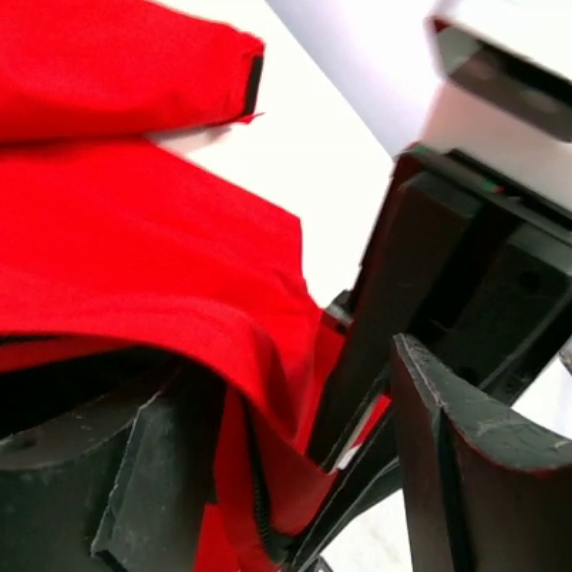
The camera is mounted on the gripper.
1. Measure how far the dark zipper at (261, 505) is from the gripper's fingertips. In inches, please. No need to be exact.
2in
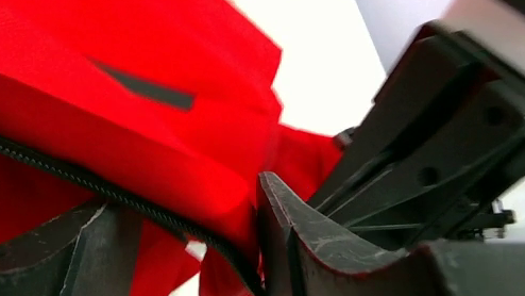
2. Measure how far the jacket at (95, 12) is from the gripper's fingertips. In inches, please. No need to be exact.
7in
